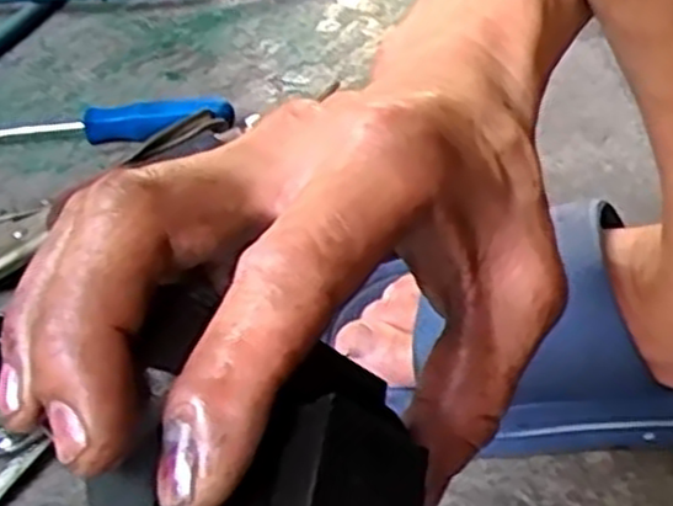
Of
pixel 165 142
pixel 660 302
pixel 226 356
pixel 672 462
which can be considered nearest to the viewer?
pixel 226 356

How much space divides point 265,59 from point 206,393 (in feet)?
1.880

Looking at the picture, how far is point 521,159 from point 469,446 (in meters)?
0.075

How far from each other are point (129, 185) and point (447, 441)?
3.78 inches

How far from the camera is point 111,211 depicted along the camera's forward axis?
0.178 m

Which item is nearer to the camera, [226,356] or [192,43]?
[226,356]

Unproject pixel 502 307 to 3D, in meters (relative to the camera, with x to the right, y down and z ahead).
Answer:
(0.040, 0.013, 0.217)

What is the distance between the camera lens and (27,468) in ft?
1.412

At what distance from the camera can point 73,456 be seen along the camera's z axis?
169 mm

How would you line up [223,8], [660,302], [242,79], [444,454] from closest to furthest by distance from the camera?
[444,454]
[660,302]
[242,79]
[223,8]

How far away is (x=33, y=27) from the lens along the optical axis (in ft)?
2.487

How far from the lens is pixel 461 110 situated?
23.4cm

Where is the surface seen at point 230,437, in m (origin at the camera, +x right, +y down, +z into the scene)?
(-0.018, 0.032, 0.158)

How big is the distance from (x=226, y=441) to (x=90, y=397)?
1.12 inches

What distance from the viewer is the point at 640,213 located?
0.576m

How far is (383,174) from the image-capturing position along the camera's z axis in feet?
0.617

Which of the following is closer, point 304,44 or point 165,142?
point 165,142

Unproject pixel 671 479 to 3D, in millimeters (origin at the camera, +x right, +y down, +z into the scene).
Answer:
(153, 104, 413)

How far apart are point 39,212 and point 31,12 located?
0.288 m

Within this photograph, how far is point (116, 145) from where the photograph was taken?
0.623 m

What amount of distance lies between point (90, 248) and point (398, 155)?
65mm

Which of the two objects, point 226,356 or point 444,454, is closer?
point 226,356

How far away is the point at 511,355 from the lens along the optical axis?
0.722 ft
